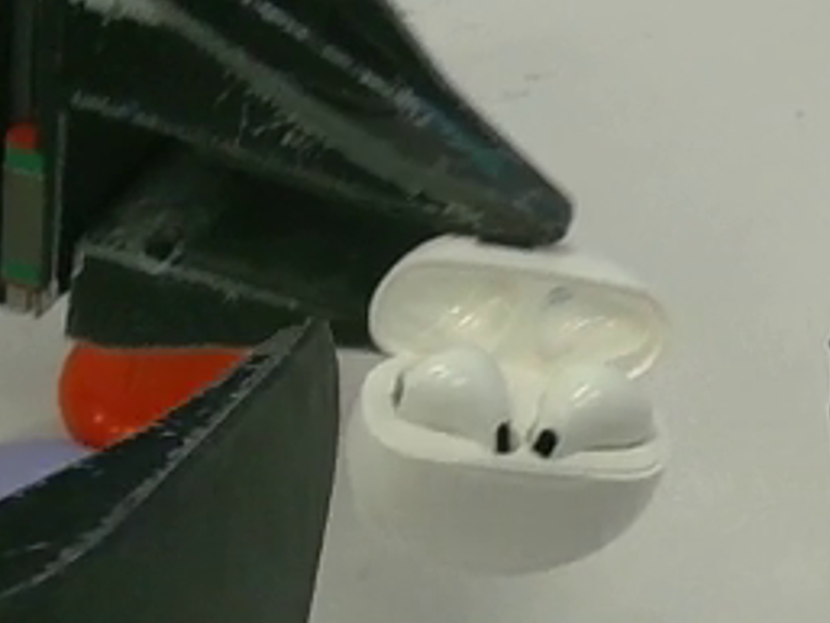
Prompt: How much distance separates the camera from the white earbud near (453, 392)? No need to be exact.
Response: 0.18 meters.

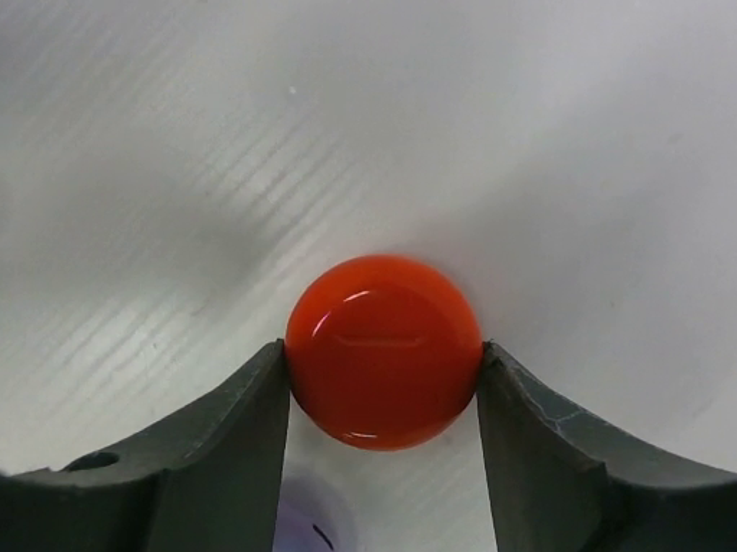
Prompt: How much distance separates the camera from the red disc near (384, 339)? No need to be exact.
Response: 0.13 meters.

